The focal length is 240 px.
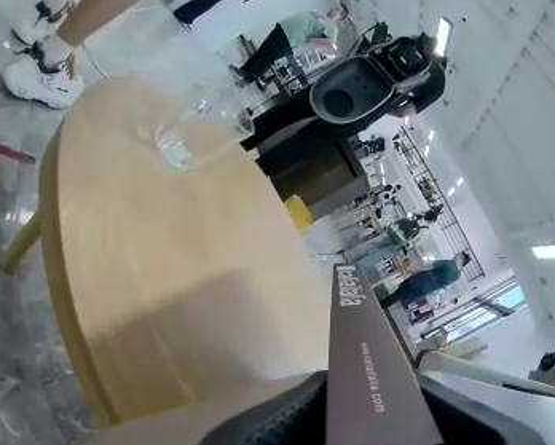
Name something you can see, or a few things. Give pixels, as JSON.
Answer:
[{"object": "book", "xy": [369, 378]}]

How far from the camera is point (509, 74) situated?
164.2 centimetres

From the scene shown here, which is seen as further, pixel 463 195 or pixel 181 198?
pixel 463 195

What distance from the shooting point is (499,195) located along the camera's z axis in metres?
2.80

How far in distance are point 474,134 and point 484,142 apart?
0.23 m

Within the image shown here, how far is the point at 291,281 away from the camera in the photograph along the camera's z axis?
462 mm

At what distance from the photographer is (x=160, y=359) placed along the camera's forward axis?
18.0 centimetres

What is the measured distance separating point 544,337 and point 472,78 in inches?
168.32

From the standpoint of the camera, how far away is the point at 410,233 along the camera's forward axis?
288.4cm

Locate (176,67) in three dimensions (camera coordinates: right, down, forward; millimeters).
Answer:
(-762, -1065, 1627)

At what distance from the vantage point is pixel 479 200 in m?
3.19

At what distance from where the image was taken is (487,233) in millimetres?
4052

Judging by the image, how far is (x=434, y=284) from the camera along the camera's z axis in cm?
266.8

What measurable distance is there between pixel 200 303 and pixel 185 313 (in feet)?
0.08

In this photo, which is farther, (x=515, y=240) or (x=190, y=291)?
(x=515, y=240)

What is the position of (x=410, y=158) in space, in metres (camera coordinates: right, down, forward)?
(2.761, -1.477, 4.606)

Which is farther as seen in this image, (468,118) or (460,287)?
(460,287)

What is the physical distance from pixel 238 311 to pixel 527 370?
432.5cm
